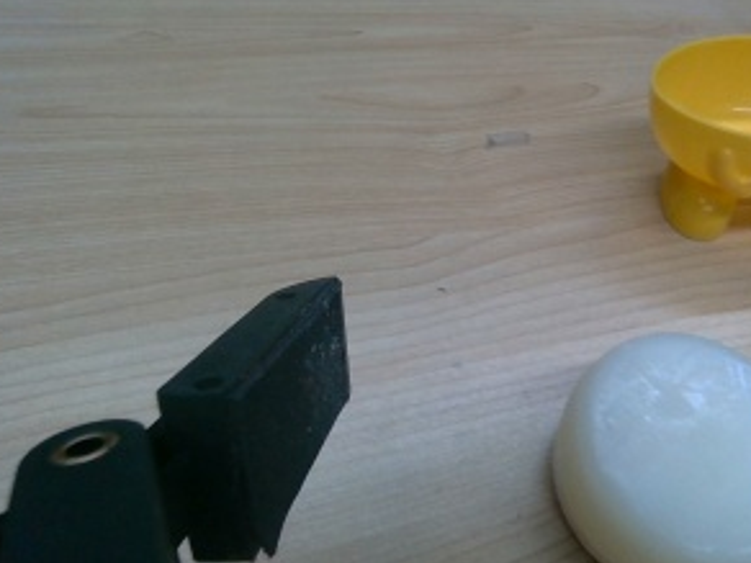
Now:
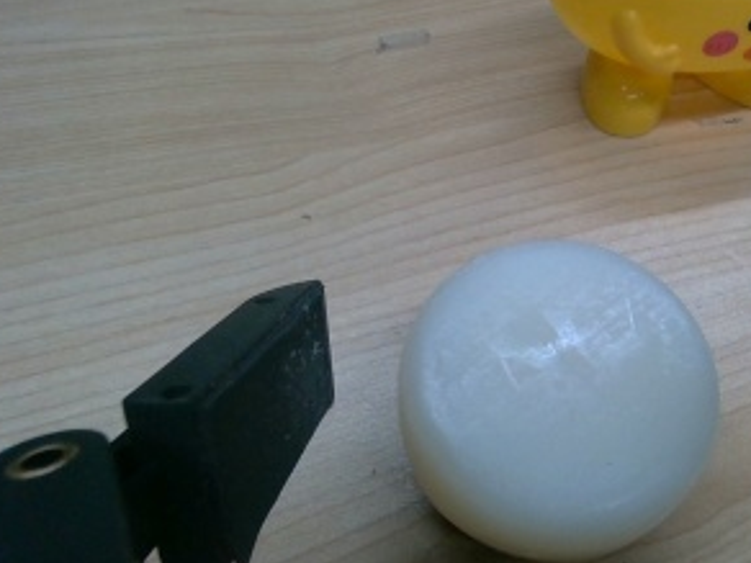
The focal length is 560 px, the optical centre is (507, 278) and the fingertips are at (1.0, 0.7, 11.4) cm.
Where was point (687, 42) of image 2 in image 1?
out of view
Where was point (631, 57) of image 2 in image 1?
[719, 182]
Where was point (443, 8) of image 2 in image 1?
[538, 113]
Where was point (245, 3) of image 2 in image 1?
[371, 94]
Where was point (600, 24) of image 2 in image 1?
[697, 154]
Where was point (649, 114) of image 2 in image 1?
[721, 224]
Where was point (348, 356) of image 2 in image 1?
[488, 414]
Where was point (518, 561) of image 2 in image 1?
out of view
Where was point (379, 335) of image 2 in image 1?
[513, 398]
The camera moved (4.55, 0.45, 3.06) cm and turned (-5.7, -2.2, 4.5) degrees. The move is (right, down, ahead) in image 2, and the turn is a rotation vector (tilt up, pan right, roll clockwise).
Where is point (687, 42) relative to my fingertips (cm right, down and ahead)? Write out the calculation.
In image 1: out of view, so can't triangulate
Estimated depth ≈ 16.2 cm
Right of the camera = (x − centre x) × depth / focal length = (687 − 507) × 16.2 / 560 = 5.2 cm
Down from the camera = (y − centre y) × depth / focal length = (42 − 278) × 16.2 / 560 = -6.8 cm
From the fingertips = (right, down, depth) − fingertips = (5.2, -6.8, 16.2) − (1.0, 0.7, 11.4) = (4.2, -7.5, 4.8) cm
Would the fingertips close on that exact spot? no
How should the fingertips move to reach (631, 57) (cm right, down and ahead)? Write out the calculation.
In image 1: (719, 182)
Lens distortion: small
Corrected for the turn = (719, 182) rotated by (5.7, 2.2, -4.5) degrees = (739, 103)
Parallax in x = 739 − 631 = 108 px
Pixels from centre = 739 − 507 = 232 px
Depth = (focal length × move right − pixels from centre × move ahead) / parallax = (560 × 4.55 − 232 × 3.06) / 108 = (2548 − 709.92) / 108 = 1838.08 / 108 = 17.0 cm
Right of the camera = (x − centre x) × depth / focal length = (631 − 507) × 17.0 / 560 = 3.8 cm
Down from the camera = (y − centre y) × depth / focal length = (57 − 278) × 17.0 / 560 = -6.7 cm
From the fingertips = (right, down, depth) − fingertips = (3.8, -6.7, 17.0) − (1.0, 0.7, 11.4) = (2.8, -7.4, 5.6) cm
Would the fingertips close on that exact spot? no
